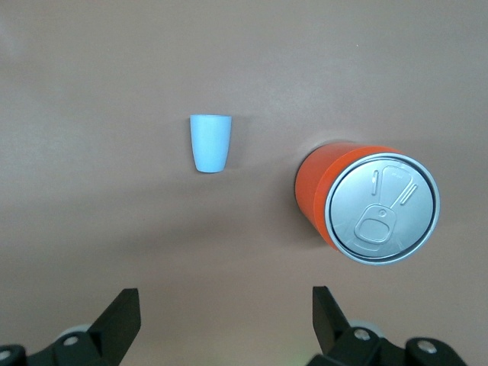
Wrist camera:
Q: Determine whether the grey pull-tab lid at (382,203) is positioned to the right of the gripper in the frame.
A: Yes.
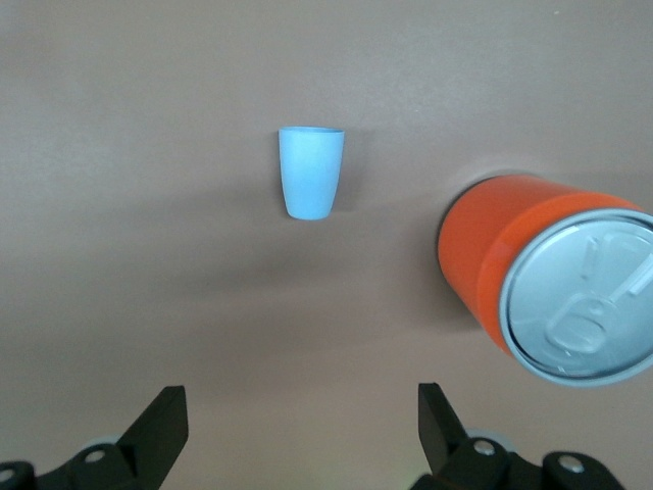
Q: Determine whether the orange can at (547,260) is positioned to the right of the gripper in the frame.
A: Yes.
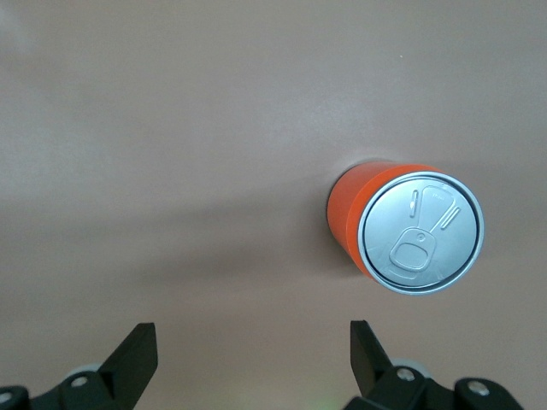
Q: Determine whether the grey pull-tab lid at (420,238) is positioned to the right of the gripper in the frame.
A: Yes.
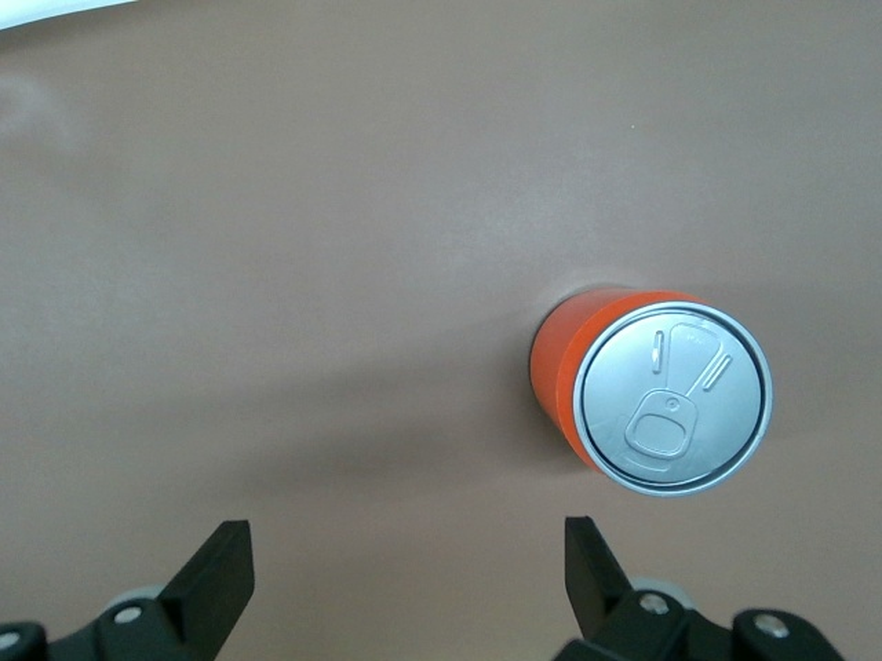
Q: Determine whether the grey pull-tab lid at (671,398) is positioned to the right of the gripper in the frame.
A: Yes.
